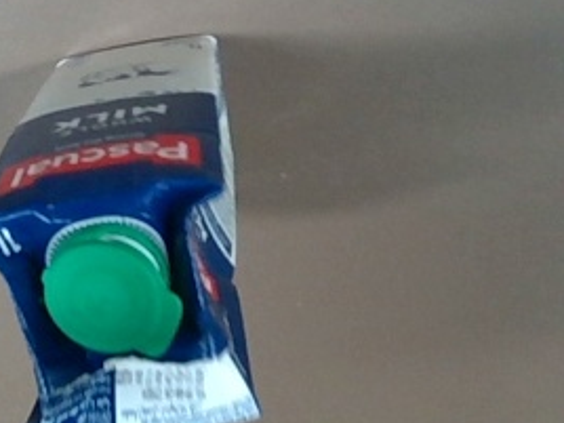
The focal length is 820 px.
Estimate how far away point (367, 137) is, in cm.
39.3
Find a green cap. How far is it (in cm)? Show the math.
Location: (114, 304)
Edges: (112, 219), (112, 354)
Apparent size = 354 − 219 = 135 px
Real size ≈ 3.4 cm
Depth = focal length × real size / apparent size = 820 × 3.4 / 135 = 20.7 cm
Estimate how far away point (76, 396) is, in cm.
21.2
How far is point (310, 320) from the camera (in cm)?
42.8
